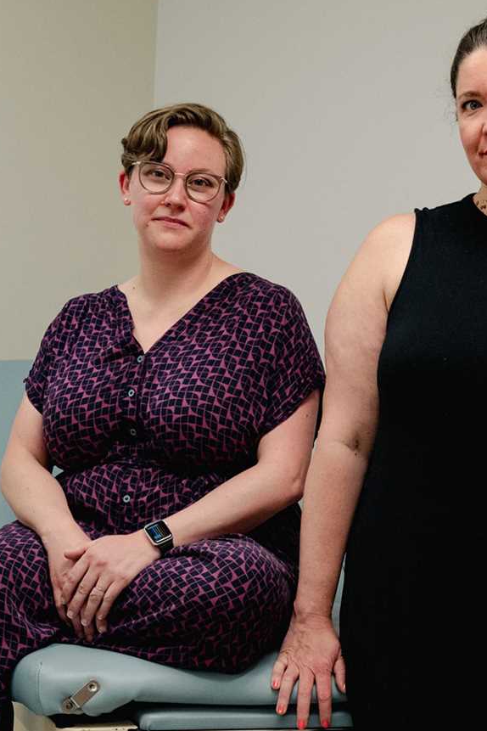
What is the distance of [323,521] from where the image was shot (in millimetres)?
2115

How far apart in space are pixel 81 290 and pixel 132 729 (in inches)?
56.7

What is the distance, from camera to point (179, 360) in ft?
7.73

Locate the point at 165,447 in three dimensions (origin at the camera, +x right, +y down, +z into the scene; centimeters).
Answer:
(-11, 12, 232)

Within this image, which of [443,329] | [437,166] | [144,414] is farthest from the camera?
[437,166]

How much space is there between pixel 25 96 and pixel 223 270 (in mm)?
877

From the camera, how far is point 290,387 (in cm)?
237

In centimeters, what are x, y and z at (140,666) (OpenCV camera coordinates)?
(-13, 39, 207)

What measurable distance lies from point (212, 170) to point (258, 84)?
91 centimetres

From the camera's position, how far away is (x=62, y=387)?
240cm

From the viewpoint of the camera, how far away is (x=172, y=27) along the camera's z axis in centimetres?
344

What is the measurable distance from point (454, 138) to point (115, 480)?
40.4 inches

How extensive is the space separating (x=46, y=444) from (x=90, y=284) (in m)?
0.94

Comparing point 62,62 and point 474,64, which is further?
point 62,62

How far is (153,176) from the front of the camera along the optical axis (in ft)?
7.91

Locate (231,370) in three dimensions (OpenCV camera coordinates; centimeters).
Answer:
(-2, 1, 234)

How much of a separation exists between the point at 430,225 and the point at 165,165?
0.48 metres

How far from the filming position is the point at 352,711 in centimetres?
209

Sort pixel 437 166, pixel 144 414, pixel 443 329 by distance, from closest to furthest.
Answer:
pixel 443 329 < pixel 144 414 < pixel 437 166

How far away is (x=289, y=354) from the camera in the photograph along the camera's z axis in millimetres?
2382

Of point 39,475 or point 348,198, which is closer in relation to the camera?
point 39,475

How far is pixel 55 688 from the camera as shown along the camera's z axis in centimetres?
201

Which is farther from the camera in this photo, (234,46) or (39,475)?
(234,46)
